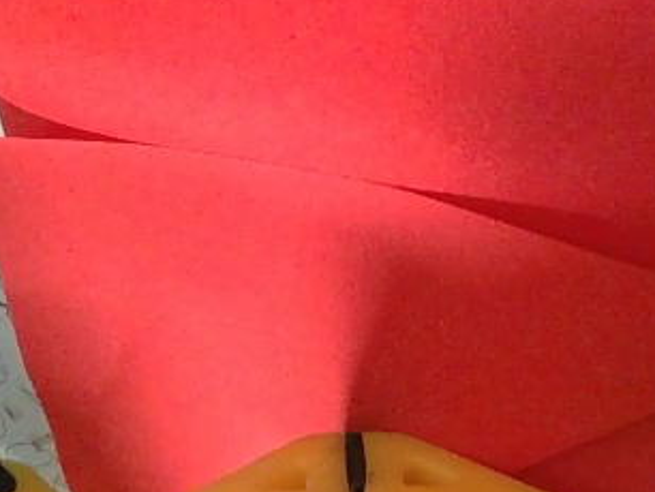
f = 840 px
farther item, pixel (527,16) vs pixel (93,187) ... pixel (93,187)
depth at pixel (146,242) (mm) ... 105
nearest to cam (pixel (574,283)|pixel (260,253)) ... pixel (574,283)
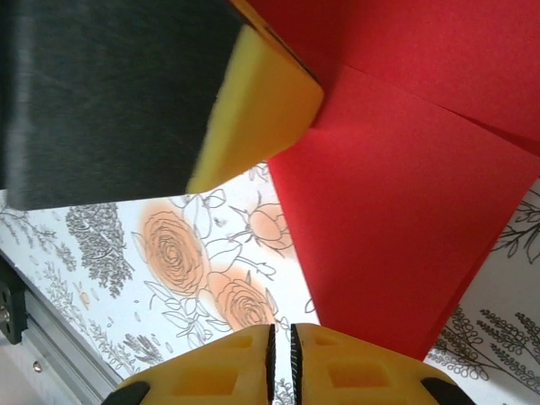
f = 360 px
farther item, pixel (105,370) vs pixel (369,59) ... pixel (105,370)
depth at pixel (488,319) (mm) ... 85
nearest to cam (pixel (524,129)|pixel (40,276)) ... pixel (524,129)
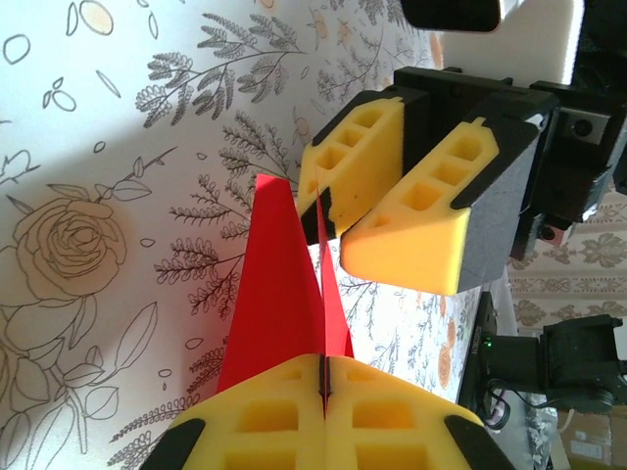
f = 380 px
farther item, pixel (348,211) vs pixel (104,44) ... pixel (348,211)
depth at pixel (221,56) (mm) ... 147
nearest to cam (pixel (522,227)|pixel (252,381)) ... pixel (252,381)
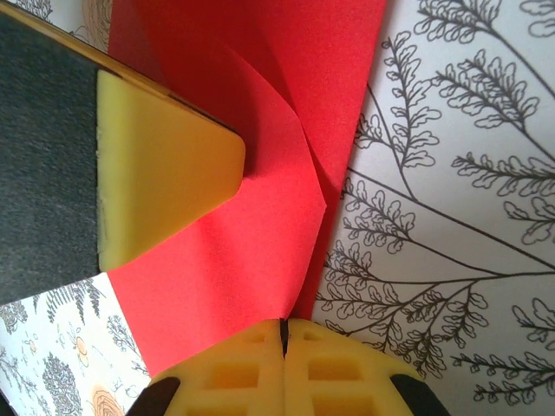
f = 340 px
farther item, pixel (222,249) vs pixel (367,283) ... pixel (222,249)
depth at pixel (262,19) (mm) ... 81
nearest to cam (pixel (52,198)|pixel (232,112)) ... pixel (52,198)
